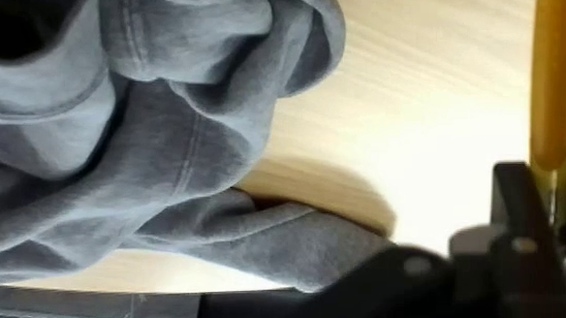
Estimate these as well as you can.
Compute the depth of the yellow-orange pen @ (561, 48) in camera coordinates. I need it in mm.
~144 mm
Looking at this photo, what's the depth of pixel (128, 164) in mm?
~405 mm
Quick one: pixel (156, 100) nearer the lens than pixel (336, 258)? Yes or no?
yes
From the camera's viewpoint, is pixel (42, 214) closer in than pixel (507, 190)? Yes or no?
no
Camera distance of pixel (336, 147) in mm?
~542 mm
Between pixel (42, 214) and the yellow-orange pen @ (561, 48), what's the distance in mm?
~330 mm
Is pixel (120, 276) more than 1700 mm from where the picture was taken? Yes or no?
no
